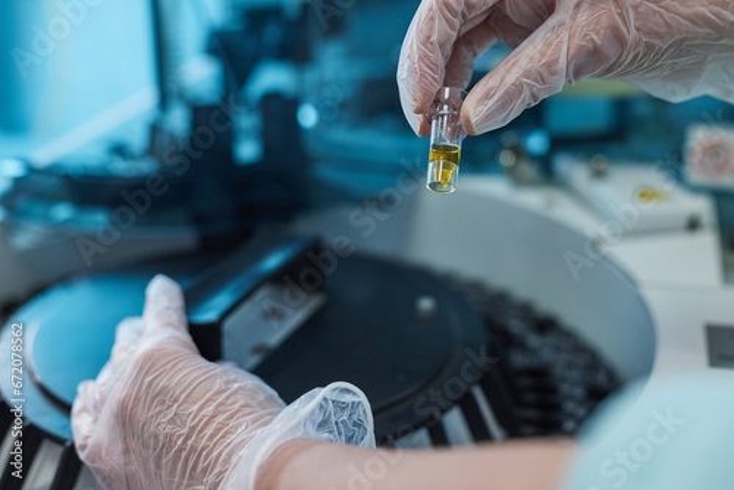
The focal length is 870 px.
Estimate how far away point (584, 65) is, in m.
0.258
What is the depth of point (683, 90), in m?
0.298
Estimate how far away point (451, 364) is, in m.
0.307
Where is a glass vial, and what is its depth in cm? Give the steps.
Position in the image: (445, 140)
Opposite edges: (441, 192), (449, 87)
Span in pixels = sqrt((449 - 441)**2 + (192 - 87)**2) = 105 px
Actual span ~ 3.1 cm
Distance = focal length * actual span / span in pixels = 870 * 3.1 / 105 = 25.7 cm
